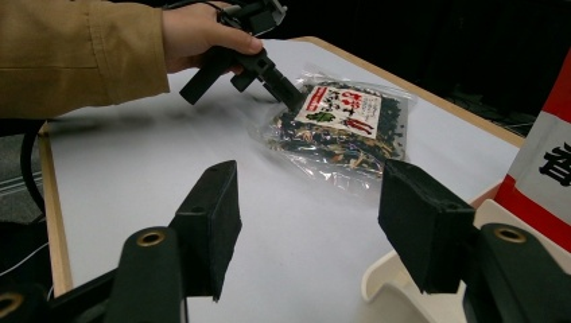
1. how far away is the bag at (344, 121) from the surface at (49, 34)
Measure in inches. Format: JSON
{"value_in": 12.5}
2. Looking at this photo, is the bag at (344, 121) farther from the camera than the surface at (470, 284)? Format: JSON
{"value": true}
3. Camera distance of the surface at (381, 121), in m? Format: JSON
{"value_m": 0.376}
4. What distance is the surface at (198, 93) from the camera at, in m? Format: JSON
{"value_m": 0.368}
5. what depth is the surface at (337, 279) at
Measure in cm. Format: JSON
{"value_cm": 23.3}
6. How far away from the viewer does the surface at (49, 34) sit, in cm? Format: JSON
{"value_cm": 27.6}
